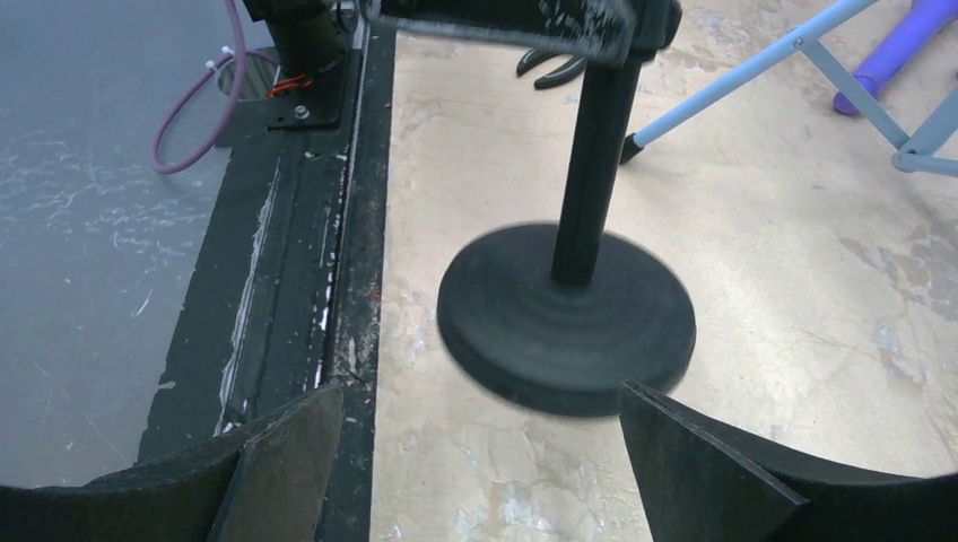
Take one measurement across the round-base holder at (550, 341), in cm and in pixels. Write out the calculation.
Physical size ≈ 9.8 cm
Edge pixels: (439, 298), (692, 344)
Apparent size = √((692 − 439)² + (344 − 298)²) = 257 px
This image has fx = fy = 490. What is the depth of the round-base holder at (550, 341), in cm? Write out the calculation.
Depth = focal length × physical size ÷ apparent size = 490 × 9.8 ÷ 257 = 18.7 cm
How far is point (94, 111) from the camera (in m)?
0.496
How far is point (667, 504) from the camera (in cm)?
10.9
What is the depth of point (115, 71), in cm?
53.2
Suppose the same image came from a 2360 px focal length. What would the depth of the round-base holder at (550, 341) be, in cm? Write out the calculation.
Depth = focal length × physical size ÷ apparent size = 2360 × 9.8 ÷ 257 = 90.0 cm
